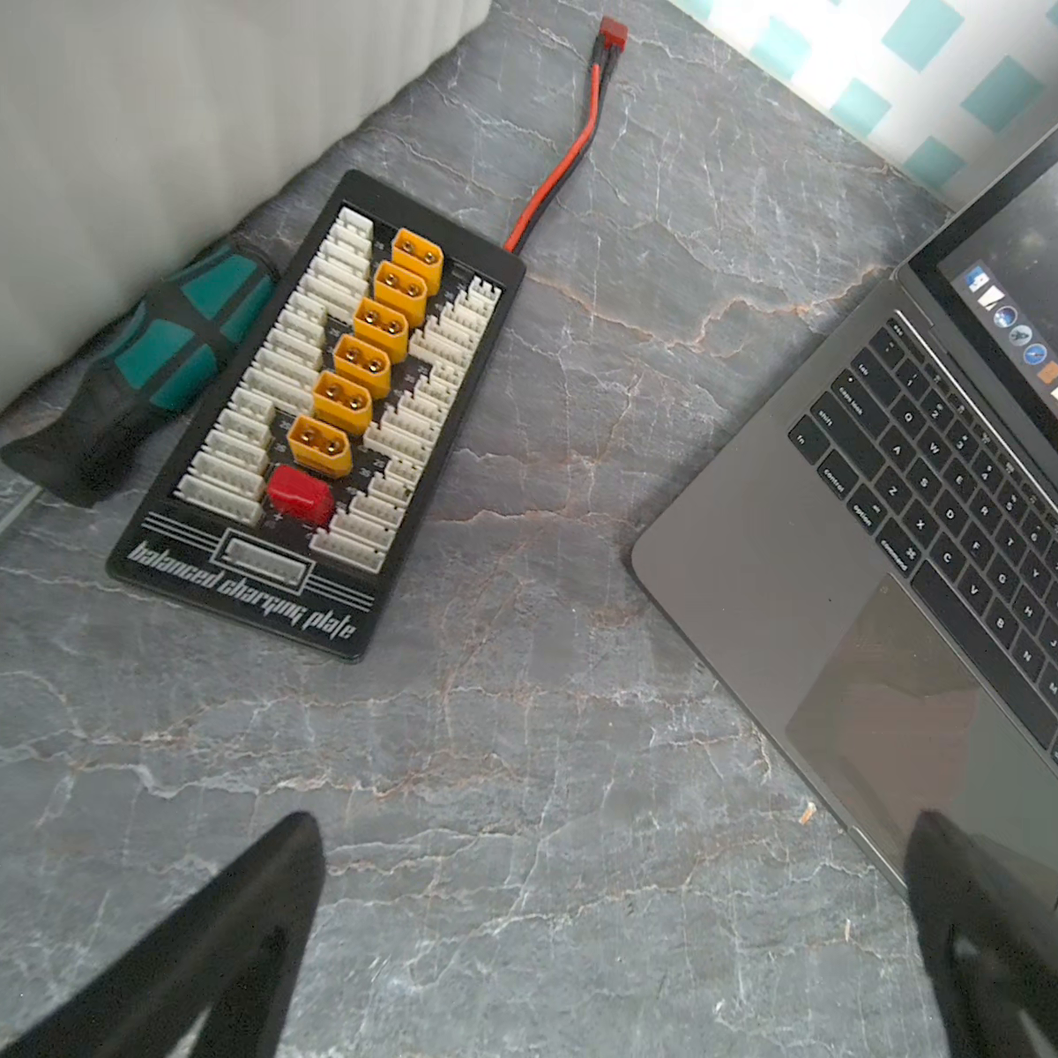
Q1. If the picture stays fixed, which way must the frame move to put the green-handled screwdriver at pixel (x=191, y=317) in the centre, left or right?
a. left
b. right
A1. a

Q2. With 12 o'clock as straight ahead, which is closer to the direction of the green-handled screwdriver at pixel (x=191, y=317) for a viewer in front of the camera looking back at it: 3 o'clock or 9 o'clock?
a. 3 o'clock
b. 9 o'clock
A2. a

